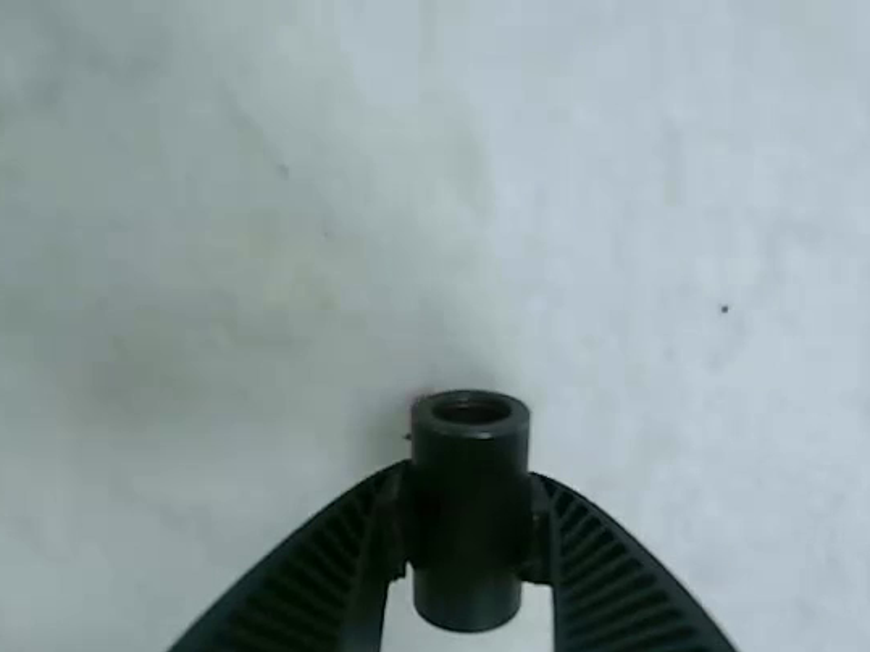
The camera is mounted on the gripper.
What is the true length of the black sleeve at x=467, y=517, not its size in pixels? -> 4.0 cm or so.
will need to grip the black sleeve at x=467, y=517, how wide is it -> Looks like 1.9 cm.
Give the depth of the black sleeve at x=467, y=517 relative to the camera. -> I'd say 11.1 cm.
